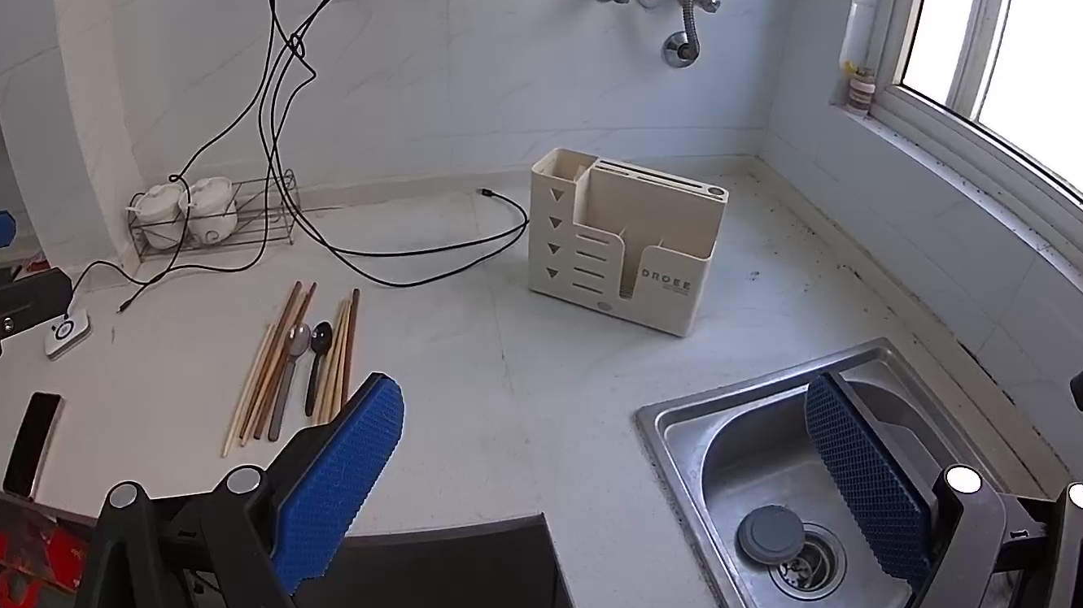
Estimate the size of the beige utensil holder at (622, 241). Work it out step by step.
Real size ≈ 20.7 cm
Edges: (531, 215), (709, 264)
Size in the image = sqrt((709 - 531)^2 + (264 - 215)^2) = 185 px
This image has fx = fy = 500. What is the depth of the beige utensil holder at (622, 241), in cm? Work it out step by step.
Distance = focal length * real size / size in the image = 500 * 20.7 / 185 = 55.9 cm
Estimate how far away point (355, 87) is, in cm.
66.9
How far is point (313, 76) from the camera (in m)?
0.634
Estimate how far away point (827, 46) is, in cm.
75.0
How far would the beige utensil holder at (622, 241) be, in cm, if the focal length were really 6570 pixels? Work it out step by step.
Distance = focal length * real size / size in the image = 6570 * 20.7 / 185 = 735.1 cm
